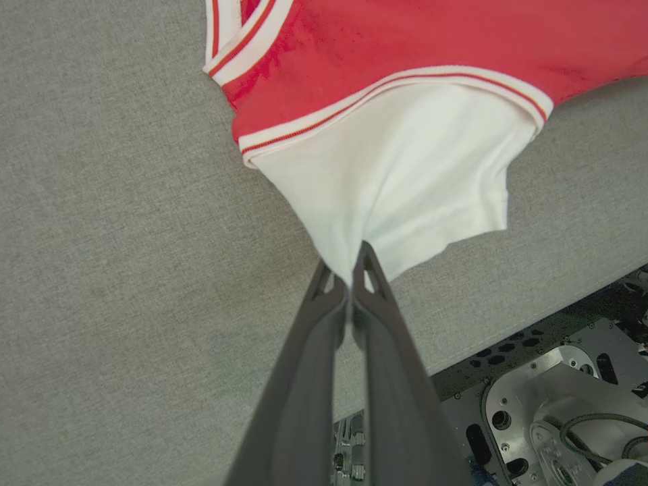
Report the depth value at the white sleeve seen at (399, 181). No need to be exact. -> Looks like 0.13 meters.
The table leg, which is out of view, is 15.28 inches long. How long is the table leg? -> 15.28 inches
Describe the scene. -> A two-fingered gripper pinches the white fabric of a red and white garment lying on a grey cloth-like surface. Metal machinery with holes and cables is visible in the lower right corner.
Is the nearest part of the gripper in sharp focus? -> No, it's blurry
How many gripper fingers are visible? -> Two
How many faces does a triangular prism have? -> A triangular prism has five faces.
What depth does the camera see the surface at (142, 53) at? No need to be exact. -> Around 0.21 meters.
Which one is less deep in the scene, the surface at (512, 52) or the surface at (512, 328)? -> The surface at (512, 52) is nearer the lens.
